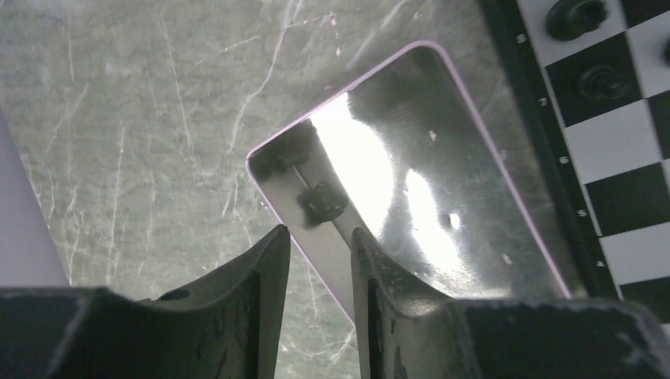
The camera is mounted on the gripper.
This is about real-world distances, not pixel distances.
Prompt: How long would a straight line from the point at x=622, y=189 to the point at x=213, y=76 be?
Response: Roughly 242 mm.

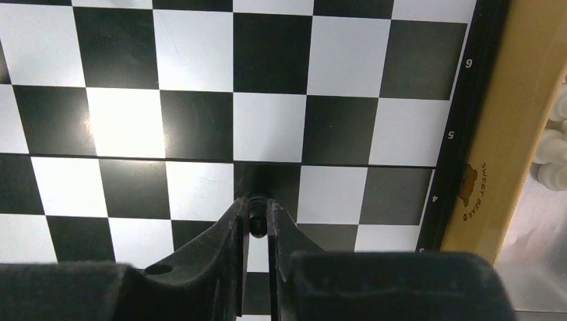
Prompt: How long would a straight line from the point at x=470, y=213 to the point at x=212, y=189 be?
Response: Roughly 123 mm.

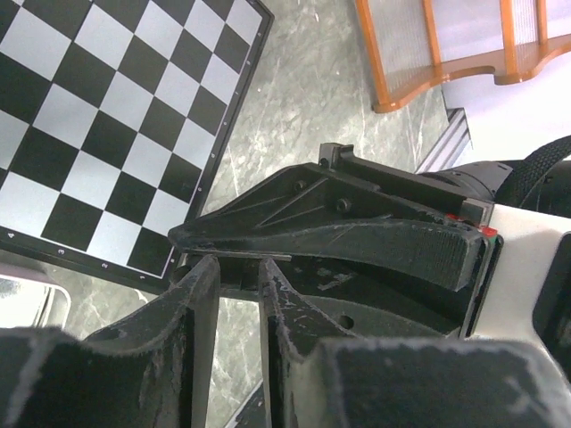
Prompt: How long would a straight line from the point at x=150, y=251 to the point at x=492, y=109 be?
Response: Roughly 672 mm.

